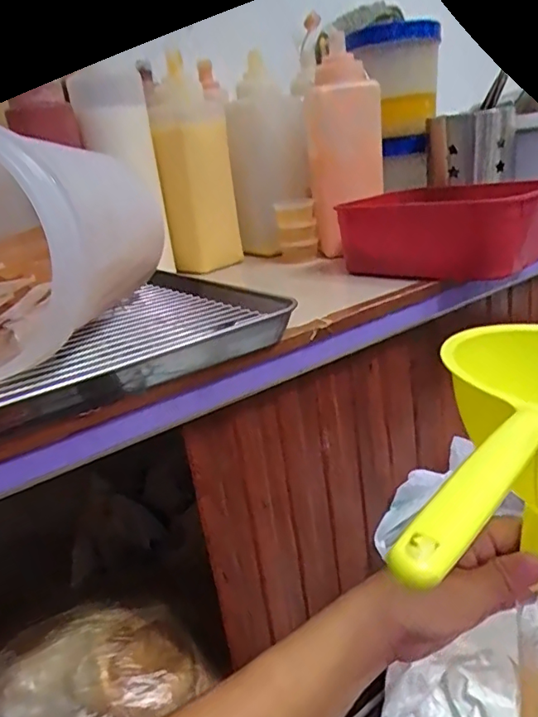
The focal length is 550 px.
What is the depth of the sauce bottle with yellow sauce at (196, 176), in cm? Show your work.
Edge pixels: (174, 50), (211, 272)
True span: about 27.3 cm
Span in the image = sqrt((211 - 174)^2 + (272 - 50)^2) = 225 px
Distance from the camera = focal length * true span / span in the image = 550 * 27.3 / 225 = 66.7 cm
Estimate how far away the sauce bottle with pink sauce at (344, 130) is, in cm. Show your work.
Edge pixels: (330, 29), (338, 256)
True span: about 27.3 cm
Span in the image = sqrt((338 - 330)^2 + (256 - 29)^2) = 227 px
Distance from the camera = focal length * true span / span in the image = 550 * 27.3 / 227 = 66.1 cm
